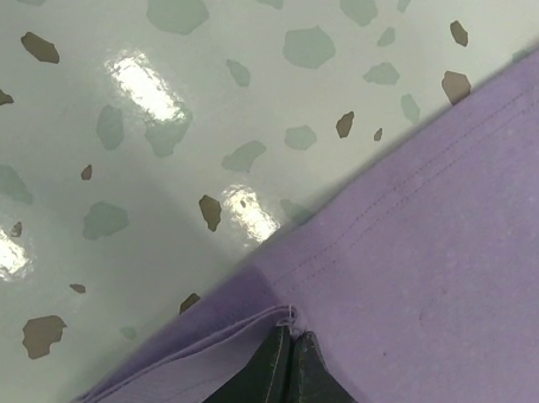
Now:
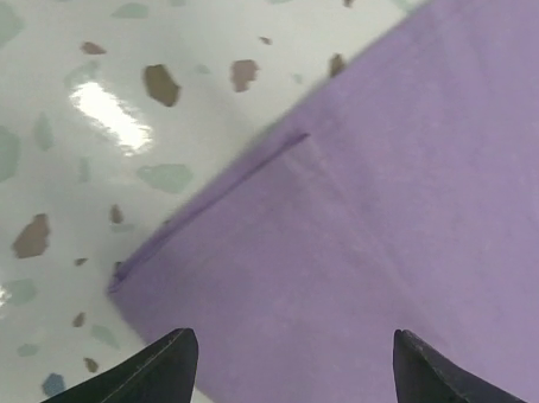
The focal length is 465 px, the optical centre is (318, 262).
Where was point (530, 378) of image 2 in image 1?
out of view
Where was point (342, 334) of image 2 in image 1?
out of view
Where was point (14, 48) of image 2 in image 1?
out of view
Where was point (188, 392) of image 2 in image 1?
on the gripper
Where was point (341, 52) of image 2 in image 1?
[198, 292]
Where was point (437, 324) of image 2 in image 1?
out of view
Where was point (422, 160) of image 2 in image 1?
out of view
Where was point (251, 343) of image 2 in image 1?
out of view
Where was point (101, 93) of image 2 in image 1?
out of view
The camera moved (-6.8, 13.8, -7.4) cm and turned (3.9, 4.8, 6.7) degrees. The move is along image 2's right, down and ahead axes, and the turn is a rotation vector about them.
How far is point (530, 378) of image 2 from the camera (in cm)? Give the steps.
In image 1: out of view, so can't triangulate
Depth by eye ≈ 32.2 cm
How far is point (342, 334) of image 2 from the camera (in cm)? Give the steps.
In image 1: out of view, so can't triangulate
Depth by eye ≈ 25.8 cm
